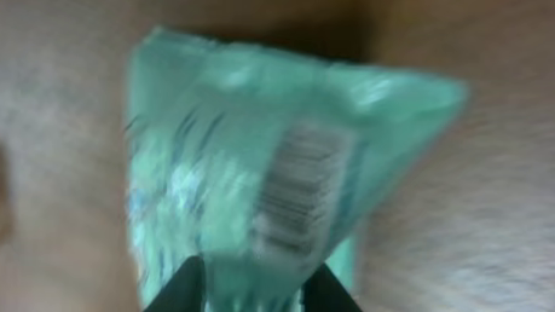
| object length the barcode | 3 cm. |
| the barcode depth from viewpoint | 8 cm. |
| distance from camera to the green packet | 8 cm. |
